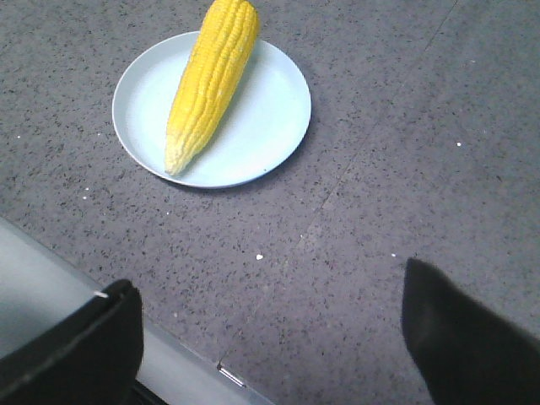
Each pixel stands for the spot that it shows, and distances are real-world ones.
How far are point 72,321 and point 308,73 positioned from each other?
38.8 cm

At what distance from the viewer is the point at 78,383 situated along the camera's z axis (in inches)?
3.19

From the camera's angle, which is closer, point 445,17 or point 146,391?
point 146,391

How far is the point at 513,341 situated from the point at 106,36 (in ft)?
1.546

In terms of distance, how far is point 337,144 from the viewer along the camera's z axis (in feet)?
1.304

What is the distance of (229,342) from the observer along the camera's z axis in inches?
12.29

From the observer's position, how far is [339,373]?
12.04 inches

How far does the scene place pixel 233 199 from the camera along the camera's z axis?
1.201 feet

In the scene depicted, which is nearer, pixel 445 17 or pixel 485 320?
pixel 485 320

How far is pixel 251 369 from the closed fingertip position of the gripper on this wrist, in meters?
0.212

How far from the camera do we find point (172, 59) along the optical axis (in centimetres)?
42.4

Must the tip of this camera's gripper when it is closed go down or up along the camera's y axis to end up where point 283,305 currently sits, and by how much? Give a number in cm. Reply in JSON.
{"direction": "down", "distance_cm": 5.7}

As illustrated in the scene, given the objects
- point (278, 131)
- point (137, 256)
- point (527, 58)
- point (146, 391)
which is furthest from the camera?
point (527, 58)

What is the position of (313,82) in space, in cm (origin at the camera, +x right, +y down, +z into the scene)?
(4.8, -11.5, 43.2)

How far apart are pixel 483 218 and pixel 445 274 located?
68 millimetres

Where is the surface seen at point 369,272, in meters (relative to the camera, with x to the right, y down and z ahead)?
(0.084, 0.065, 0.342)

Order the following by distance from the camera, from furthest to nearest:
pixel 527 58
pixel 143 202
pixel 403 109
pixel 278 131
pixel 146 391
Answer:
pixel 527 58 > pixel 403 109 > pixel 278 131 > pixel 143 202 > pixel 146 391

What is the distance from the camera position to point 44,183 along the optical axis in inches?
14.41

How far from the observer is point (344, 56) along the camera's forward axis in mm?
450

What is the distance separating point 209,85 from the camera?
1.189ft

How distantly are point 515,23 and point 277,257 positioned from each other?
40.3 cm

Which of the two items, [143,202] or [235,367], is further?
[143,202]

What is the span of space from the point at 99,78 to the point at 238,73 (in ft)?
0.483

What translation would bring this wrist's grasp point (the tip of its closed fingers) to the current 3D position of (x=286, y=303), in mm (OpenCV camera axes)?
(12, 55, 211)

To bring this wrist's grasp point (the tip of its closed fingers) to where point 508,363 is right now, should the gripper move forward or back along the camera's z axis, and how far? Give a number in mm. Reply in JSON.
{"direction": "back", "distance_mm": 46}

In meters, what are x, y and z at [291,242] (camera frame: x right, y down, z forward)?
(0.020, 0.042, 0.351)

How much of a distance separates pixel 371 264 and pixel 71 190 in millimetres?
265
